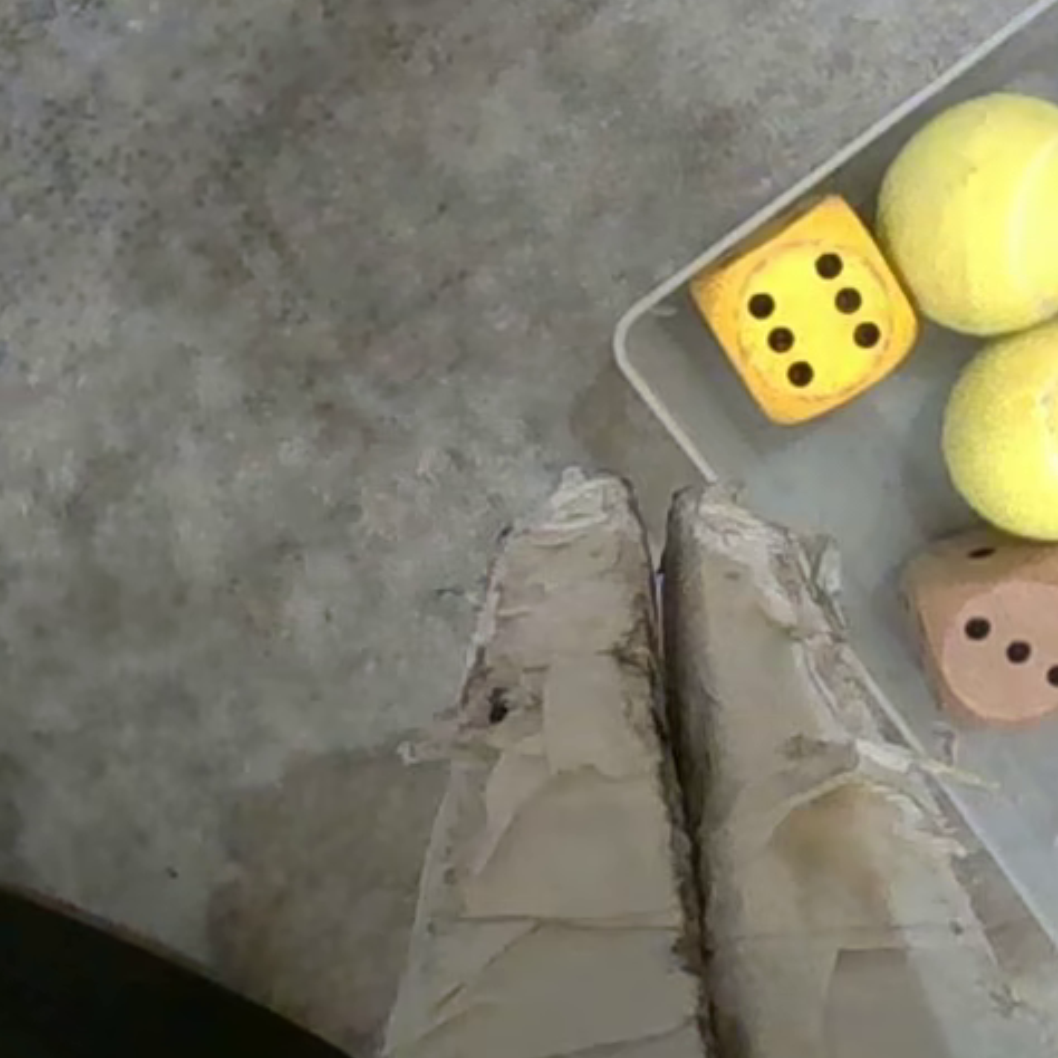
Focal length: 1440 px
[request] Is a gripper opening of 0.9 inches too small to fit around the dice?
(1) Yes
(2) No
[reply] 1
[request] If the tennis ball stays put, which way does the dice go to reach it, right or left?
(1) left
(2) right
[reply] 2
